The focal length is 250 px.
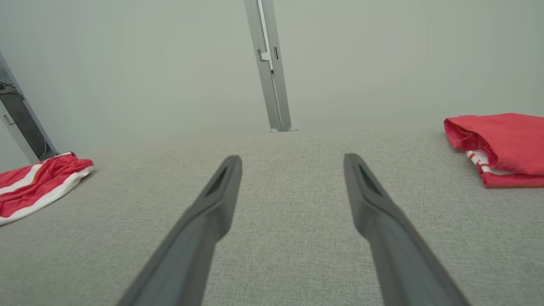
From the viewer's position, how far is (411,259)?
0.06 meters

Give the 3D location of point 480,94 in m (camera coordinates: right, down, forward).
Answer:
(0.590, -0.165, 0.680)

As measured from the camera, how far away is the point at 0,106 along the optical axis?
82.6 cm

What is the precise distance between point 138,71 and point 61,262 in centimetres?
74.0

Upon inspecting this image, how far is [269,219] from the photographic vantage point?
297 mm

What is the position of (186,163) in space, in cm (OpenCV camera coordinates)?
(-15.2, 1.8, 46.2)

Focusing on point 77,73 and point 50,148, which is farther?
point 50,148

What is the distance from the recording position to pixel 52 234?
361 mm

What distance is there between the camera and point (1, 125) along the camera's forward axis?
2.701ft

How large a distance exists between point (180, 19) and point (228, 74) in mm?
215

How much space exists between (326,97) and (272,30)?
256 mm

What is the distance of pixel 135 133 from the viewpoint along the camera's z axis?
102.6 centimetres

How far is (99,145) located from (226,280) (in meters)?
1.10

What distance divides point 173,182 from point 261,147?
0.515ft

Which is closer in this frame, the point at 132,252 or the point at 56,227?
the point at 132,252

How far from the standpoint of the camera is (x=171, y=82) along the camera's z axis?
87.9 centimetres

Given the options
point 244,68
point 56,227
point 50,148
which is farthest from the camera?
point 50,148

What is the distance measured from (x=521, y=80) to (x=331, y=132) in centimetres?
60.9

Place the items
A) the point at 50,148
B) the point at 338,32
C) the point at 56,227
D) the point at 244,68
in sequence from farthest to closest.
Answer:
the point at 50,148 → the point at 244,68 → the point at 338,32 → the point at 56,227

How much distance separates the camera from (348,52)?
27.86 inches

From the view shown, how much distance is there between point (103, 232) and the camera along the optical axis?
1.107 feet

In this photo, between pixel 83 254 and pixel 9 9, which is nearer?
pixel 83 254

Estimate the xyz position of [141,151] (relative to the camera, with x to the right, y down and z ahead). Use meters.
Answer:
(-0.284, -0.004, 0.567)
